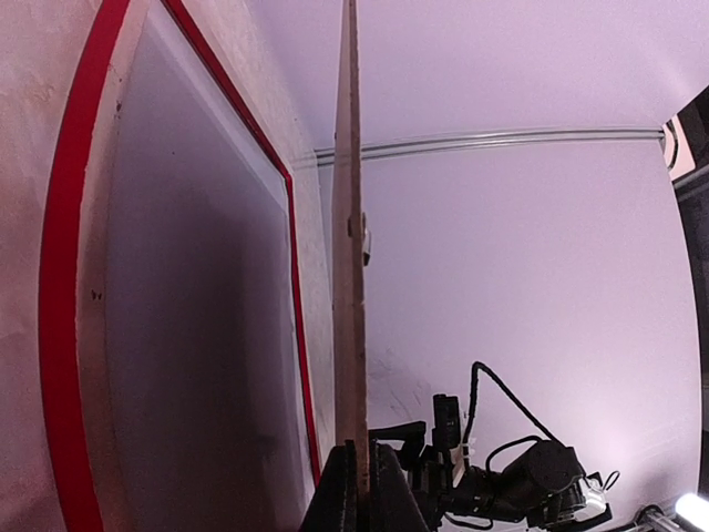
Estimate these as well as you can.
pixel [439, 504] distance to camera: 12.8 inches
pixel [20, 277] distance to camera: 3.7 inches
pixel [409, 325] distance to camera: 32.3 inches
